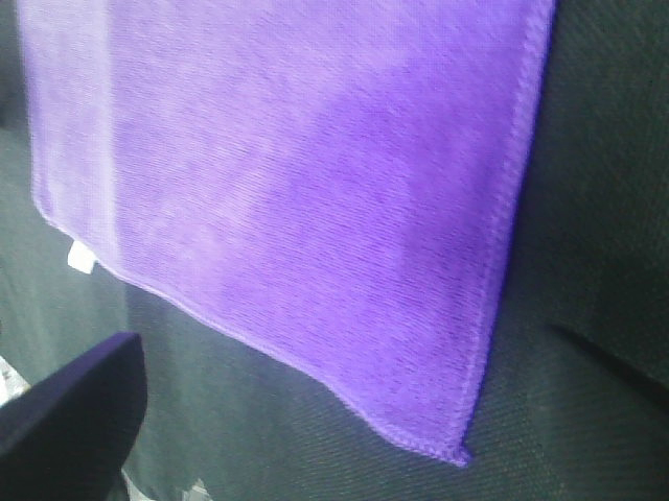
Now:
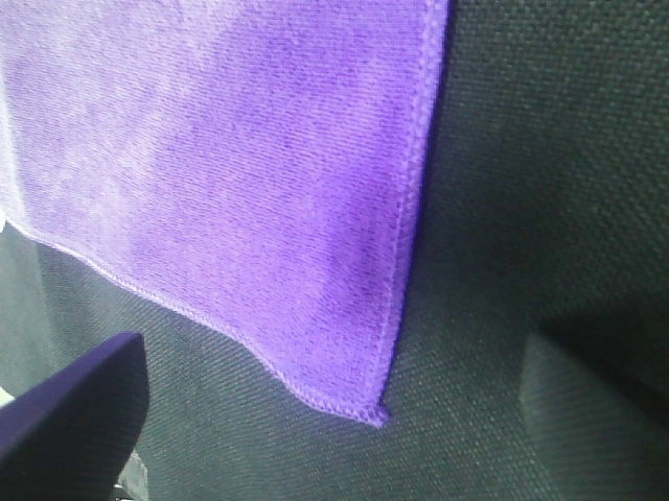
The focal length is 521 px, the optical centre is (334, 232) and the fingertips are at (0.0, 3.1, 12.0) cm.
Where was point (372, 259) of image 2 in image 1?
[460, 305]
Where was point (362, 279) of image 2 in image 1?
[449, 323]
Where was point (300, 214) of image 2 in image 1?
[389, 262]
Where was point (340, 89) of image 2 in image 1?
[435, 154]
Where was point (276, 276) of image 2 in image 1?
[361, 319]
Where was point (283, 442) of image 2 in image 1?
[360, 480]
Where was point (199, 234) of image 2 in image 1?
[287, 279]
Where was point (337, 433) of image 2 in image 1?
[416, 473]
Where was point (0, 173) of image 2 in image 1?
[98, 221]
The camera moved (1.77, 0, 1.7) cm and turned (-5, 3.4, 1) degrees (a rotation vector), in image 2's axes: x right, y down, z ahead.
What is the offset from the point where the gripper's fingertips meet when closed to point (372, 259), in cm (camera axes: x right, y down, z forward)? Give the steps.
Match in image 1: (460, 305)
Lens distortion: small
Corrected for the turn = (460, 305) rotated by (5, -3.4, -1) degrees = (428, 257)
Shift in x = 428 − 372 = 56 px
Pixels from centre = 428 − 334 = 94 px
Depth = (focal length × move right − pixels from centre × move ahead) / shift = (521 × 1.77 − 94 × 1.7) / 56 = (922.17 − 159.8) / 56 = 762.37 / 56 = 13.6 cm
Right of the camera = (x − centre x) × depth / focal length = (372 − 334) × 13.6 / 521 = 1.0 cm
Down from the camera = (y − centre y) × depth / focal length = (259 − 232) × 13.6 / 521 = 0.7 cm
From the fingertips = (right, down, depth) − fingertips = (1.0, 0.7, 13.6) − (0.0, 3.1, 12.0) = (1.0, -2.4, 1.6) cm
Between the fingers? no
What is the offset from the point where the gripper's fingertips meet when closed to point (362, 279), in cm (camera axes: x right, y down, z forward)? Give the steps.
Match in image 1: (449, 323)
Lens distortion: small
Corrected for the turn = (449, 323) rotated by (5, -3.4, -1) degrees = (417, 274)
Shift in x = 417 − 362 = 55 px
Pixels from centre = 417 − 334 = 83 px
Depth = (focal length × move right − pixels from centre × move ahead) / shift = (521 × 1.77 − 83 × 1.7) / 55 = (922.17 − 141.1) / 55 = 781.07 / 55 = 14.2 cm
Right of the camera = (x − centre x) × depth / focal length = (362 − 334) × 14.2 / 521 = 0.8 cm
Down from the camera = (y − centre y) × depth / focal length = (279 − 232) × 14.2 / 521 = 1.3 cm
From the fingertips = (right, down, depth) − fingertips = (0.8, 1.3, 14.2) − (0.0, 3.1, 12.0) = (0.8, -1.8, 2.2) cm
Between the fingers? no
